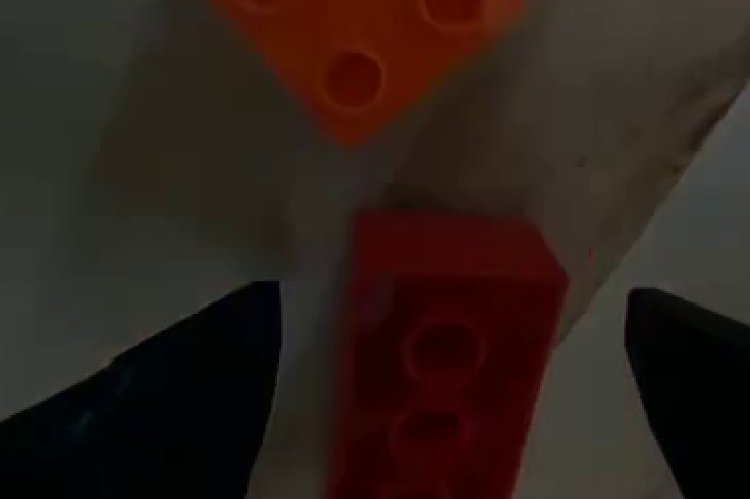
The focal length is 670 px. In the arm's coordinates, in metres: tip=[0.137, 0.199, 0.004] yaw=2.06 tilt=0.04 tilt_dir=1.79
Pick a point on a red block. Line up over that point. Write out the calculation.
Red block: pixel (459, 275)
Spot straight below the gripper: (462, 307)
Offset right in the image ≈ -0.002 m
Offset up in the image ≈ 0.013 m
Image right, in the arm's axes = (cos(yaw), sin(yaw)) = (cos(2.06), sin(2.06)) = (-0.470, 0.883)
Image up, in the arm's axes = (-sin(yaw), cos(yaw)) = (-0.883, -0.470)
Move = offset right × image right + offset up × image up = -0.002 × (-0.470, 0.883) + 0.013 × (-0.883, -0.470) = (-0.011, -0.008) m
Target = tip + move = (0.137, 0.199) + (-0.011, -0.008) = (0.126, 0.191) m
Distance to move = √((-0.011)² + (-0.008)²) = 0.014 m
Lined up already (within 0.02 m)? 0.014 < 0.02, so yes
